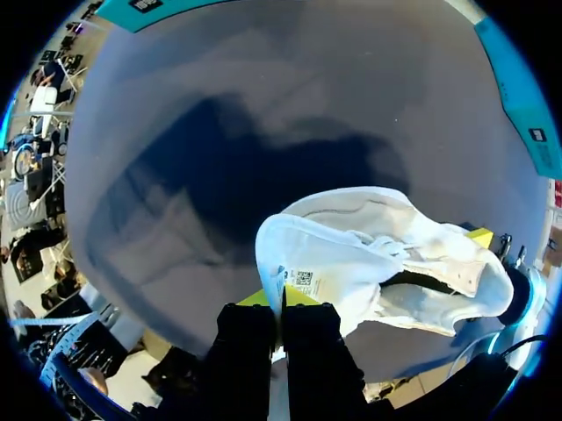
Input: How much further from the camera does the spot at (169, 168) appear to be than the spot at (392, 103)? Reply in plain English.
Output: By about 4.3 cm.
Input: Distance between the spot at (313, 61) and the spot at (392, 103) please
Reply in plain English.
Output: Around 9.5 cm.
Input: Which is at less depth: the spot at (234, 96) or the spot at (194, 331)? Reply in plain English.
Output: That would be the spot at (234, 96).
Input: From the camera, how far is the spot at (313, 61)? Reply in plain English.
Output: Looks like 14.6 cm.
Input: Let me check the distance from the spot at (234, 96) to the spot at (194, 331). Reply in plain English.
Output: 34.8 cm
Input: please estimate depth for the spot at (152, 86)
Reply in plain English.
Output: 16.7 cm from the camera.
Input: please estimate depth for the spot at (274, 57)
Reply in plain English.
Output: Its depth is about 14.9 cm.
Input: Compute the norm of the vector from the spot at (274, 57) to the spot at (169, 168). Reply in plain English.
Output: Straight line: 17.6 cm.
